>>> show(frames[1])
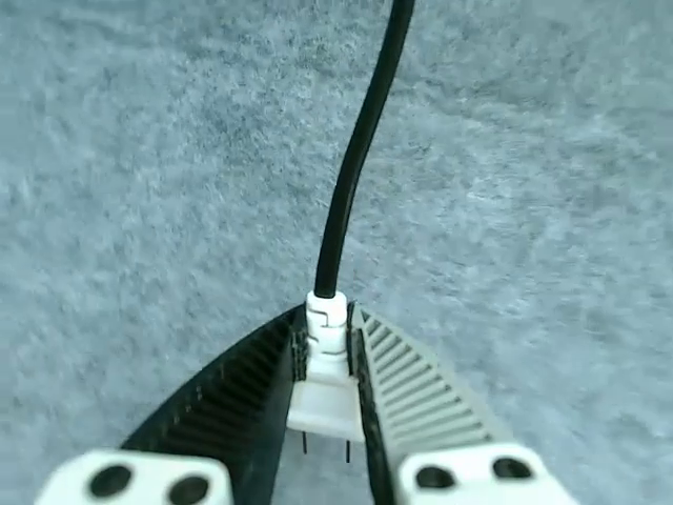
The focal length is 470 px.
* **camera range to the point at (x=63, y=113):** 14.5 cm
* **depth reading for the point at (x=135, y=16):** 13.5 cm
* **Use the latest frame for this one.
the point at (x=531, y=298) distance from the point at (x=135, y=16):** 14.3 cm
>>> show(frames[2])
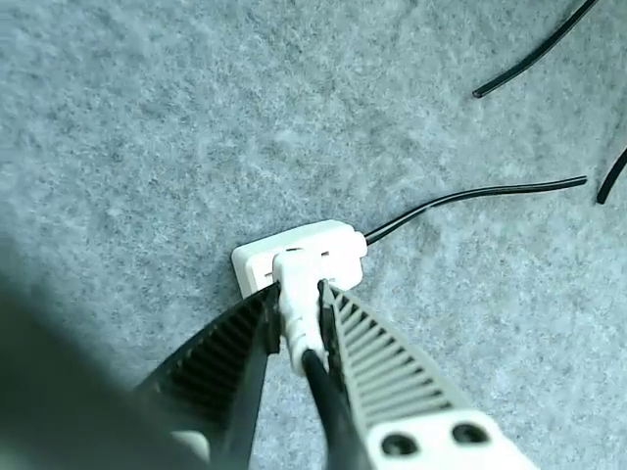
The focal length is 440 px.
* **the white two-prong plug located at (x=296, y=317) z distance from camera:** 11.5 cm
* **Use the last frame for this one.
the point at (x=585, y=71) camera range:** 24.9 cm
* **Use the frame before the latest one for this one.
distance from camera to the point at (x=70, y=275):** 16.0 cm
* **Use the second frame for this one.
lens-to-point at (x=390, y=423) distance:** 7.5 cm
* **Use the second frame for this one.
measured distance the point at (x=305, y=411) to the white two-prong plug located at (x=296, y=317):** 11.2 cm
